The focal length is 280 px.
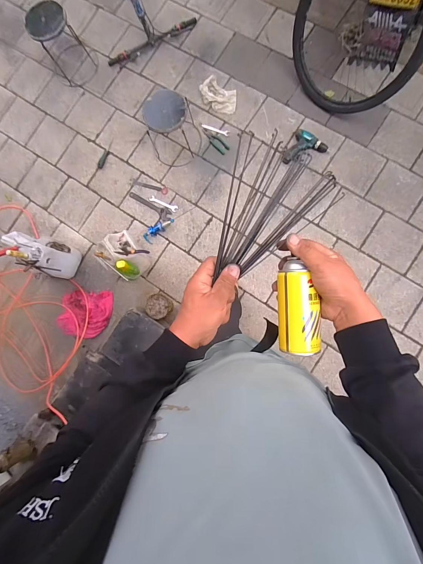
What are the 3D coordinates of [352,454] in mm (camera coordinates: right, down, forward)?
(119, 145, 238)

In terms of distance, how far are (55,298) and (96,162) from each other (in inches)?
32.07

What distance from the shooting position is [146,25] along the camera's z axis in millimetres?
1574

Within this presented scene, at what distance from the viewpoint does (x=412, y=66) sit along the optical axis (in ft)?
3.772

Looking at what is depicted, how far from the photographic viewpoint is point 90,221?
1.608m

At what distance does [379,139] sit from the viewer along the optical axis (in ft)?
4.809

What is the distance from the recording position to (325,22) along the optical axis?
1.539 metres

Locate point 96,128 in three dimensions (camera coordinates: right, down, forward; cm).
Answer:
(-67.1, -89.6, 165.2)

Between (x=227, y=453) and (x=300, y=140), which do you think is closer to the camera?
(x=227, y=453)

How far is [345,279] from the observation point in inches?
15.61

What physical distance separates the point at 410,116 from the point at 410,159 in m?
0.228

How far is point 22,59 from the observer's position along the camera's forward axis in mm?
1714

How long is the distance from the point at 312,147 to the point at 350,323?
134.8 centimetres

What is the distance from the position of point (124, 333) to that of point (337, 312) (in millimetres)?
1119

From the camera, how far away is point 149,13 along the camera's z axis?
5.365 ft

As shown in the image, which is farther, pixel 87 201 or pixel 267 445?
pixel 87 201

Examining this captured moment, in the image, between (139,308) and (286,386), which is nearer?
(286,386)

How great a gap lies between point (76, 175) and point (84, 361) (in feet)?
3.554

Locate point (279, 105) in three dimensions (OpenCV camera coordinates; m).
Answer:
(0.368, -0.962, 1.540)

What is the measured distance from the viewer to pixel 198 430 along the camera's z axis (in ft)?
0.776

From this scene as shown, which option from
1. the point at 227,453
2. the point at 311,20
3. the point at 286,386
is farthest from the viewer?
the point at 311,20

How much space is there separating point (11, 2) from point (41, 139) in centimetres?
92.3

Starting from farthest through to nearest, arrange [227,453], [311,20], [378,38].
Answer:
[311,20] > [378,38] > [227,453]
